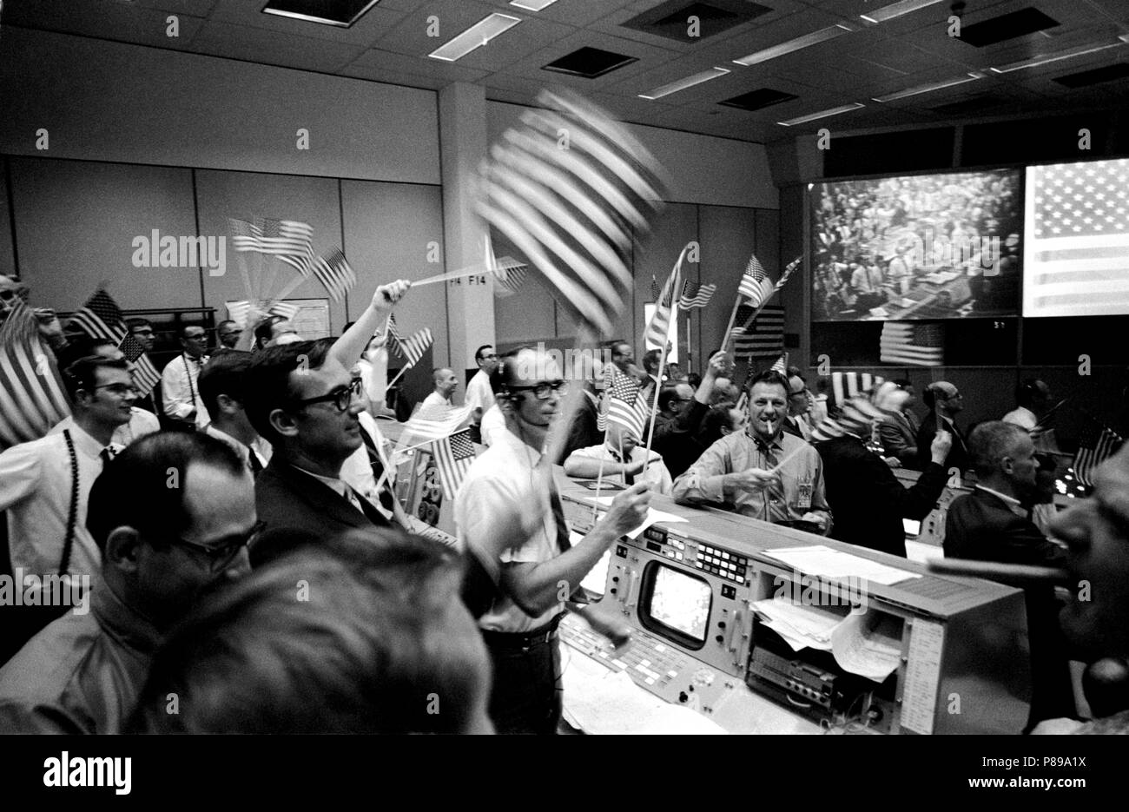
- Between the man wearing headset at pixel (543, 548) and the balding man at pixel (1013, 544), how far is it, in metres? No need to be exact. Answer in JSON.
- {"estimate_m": 1.34}
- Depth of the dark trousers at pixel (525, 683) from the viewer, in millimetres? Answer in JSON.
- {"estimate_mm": 1859}
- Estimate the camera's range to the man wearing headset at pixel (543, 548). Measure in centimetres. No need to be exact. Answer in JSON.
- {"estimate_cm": 198}
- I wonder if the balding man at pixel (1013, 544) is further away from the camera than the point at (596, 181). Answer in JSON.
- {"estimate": true}
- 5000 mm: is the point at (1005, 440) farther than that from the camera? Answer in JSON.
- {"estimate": false}
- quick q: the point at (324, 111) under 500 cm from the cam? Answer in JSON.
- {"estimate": true}
